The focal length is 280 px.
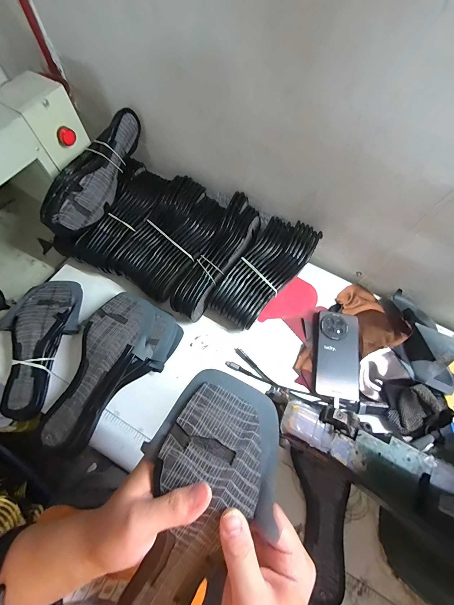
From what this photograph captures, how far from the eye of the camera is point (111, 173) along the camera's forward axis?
20.54 inches

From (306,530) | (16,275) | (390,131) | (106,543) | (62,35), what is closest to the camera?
(106,543)

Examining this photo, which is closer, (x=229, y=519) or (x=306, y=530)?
(x=229, y=519)

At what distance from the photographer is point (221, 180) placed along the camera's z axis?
1.947 feet

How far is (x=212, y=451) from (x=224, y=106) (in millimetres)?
527

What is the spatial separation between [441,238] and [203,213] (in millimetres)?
415

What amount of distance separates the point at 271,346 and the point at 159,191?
0.387 metres

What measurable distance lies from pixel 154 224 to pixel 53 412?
372 mm

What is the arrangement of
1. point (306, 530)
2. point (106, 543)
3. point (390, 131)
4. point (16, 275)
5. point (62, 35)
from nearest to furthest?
1. point (106, 543)
2. point (390, 131)
3. point (306, 530)
4. point (62, 35)
5. point (16, 275)

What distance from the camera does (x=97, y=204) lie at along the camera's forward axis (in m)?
0.511

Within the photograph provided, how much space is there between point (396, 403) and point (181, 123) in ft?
2.149

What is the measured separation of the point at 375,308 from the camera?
57.1cm

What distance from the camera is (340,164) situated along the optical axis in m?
0.436

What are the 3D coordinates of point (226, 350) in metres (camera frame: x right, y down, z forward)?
(-0.002, 0.092, 0.526)

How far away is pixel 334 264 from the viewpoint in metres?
0.639

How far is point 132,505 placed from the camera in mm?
222

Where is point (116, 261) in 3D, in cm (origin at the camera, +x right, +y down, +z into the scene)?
(-21.2, -7.9, 53.0)

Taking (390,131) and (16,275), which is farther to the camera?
(16,275)

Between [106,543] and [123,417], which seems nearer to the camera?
[106,543]

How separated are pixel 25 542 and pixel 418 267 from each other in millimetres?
672

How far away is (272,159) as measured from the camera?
1.648 ft

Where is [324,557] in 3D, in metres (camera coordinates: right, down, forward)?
(0.143, 0.371, 0.403)

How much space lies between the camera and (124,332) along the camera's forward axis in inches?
18.63
